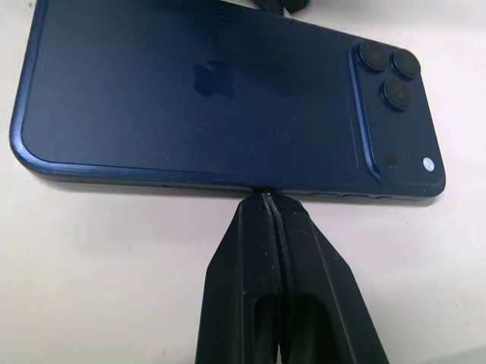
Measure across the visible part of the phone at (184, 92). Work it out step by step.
Real size ≈ 15.5 cm
Endpoints: (20, 84), (428, 106)
Size in the image = √((428 − 20)² + (106 − 84)²) = 409 px
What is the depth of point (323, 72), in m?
0.115
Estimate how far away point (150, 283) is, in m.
0.088
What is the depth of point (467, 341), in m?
0.115
